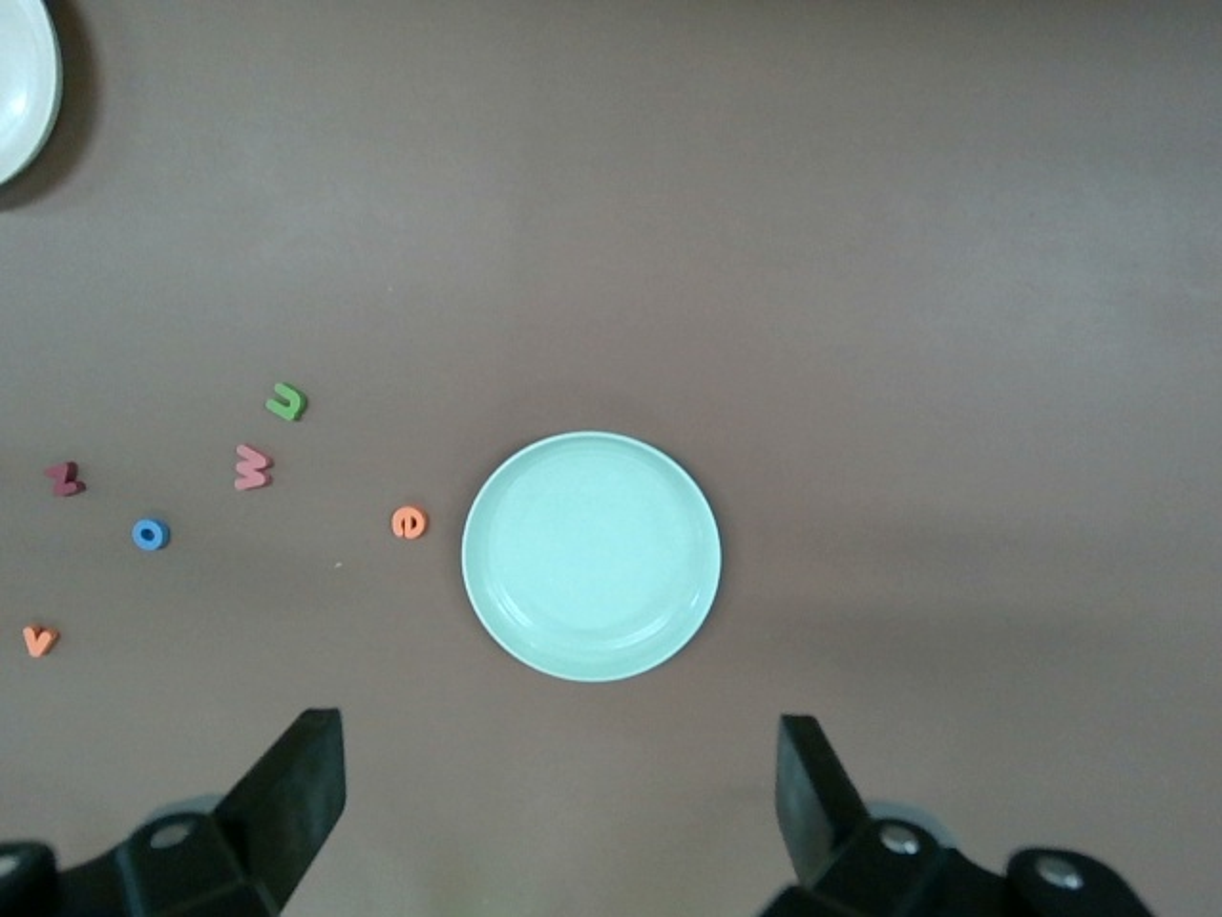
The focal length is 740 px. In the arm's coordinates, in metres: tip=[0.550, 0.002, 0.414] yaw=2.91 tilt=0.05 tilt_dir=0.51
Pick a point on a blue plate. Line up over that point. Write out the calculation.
Blue plate: at (592, 545)
Going straight down, the gripper lands at: (615, 460)
Error right in the image ≈ -0.019 m
Error up in the image ≈ -0.068 m
Image right, in the arm's axes = (cos(yaw), sin(yaw)) = (cos(2.91), sin(2.91)) = (-0.973, 0.230)
Image up, in the arm's axes = (-sin(yaw), cos(yaw)) = (-0.230, -0.973)
Move = error right × image right + error up × image up = -0.019 × (-0.973, 0.230) + (-0.068) × (-0.230, -0.973) = (0.034, 0.062) m
Target = tip + move = (0.550, 0.002) + (0.034, 0.062) = (0.584, 0.064) m
Length of the move = √(0.034² + 0.062²) = 0.071 m
Lined up before the move (within 0.02 m)? 0.071 ≥ 0.02, so no
